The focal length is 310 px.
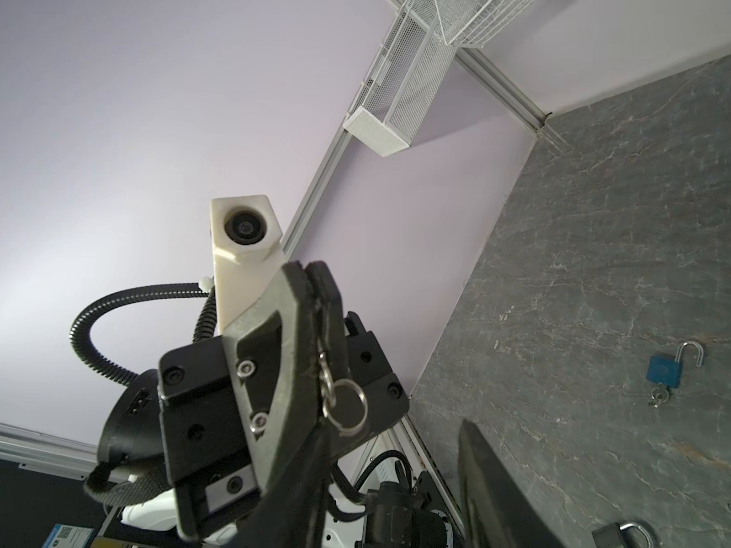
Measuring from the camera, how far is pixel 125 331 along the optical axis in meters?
0.609

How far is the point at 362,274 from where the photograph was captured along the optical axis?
678 millimetres

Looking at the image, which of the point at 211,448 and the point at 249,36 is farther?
the point at 249,36

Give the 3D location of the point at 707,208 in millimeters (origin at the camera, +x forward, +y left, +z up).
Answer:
(316, -395, 71)

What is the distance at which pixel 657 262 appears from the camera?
34.4 centimetres

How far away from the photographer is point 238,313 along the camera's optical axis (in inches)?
6.86

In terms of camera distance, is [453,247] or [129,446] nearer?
[129,446]

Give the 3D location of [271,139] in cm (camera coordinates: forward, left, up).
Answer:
(61.1, 18.0, 24.6)

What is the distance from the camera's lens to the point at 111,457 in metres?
0.188

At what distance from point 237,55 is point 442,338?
0.669m

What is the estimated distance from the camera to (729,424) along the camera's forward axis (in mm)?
245

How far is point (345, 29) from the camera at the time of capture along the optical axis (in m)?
0.611

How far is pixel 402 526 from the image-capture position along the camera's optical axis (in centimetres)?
39.6

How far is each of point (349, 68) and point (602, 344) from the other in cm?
63.4

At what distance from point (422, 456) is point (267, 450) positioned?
0.565 meters

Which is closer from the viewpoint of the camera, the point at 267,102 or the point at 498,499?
the point at 498,499

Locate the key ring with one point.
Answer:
(331, 397)

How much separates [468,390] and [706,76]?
0.561 m
